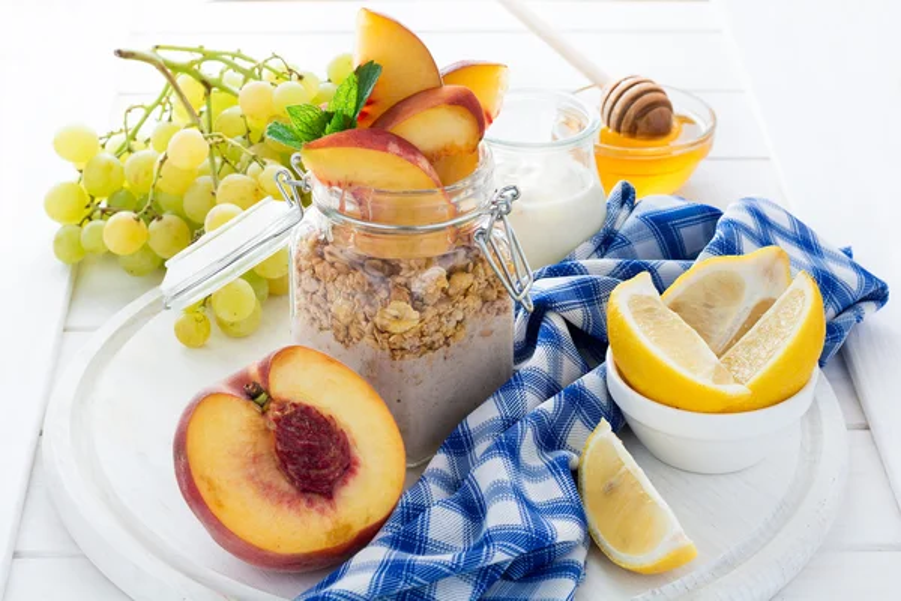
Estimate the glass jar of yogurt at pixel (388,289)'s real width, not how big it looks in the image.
9.2 centimetres

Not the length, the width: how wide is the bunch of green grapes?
11.2 centimetres

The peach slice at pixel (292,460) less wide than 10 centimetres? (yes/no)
yes

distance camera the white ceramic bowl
63.6 centimetres

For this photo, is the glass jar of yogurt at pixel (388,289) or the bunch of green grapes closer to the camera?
the glass jar of yogurt

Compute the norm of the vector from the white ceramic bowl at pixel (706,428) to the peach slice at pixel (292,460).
14.7 centimetres

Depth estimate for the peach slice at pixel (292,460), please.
60.6 centimetres

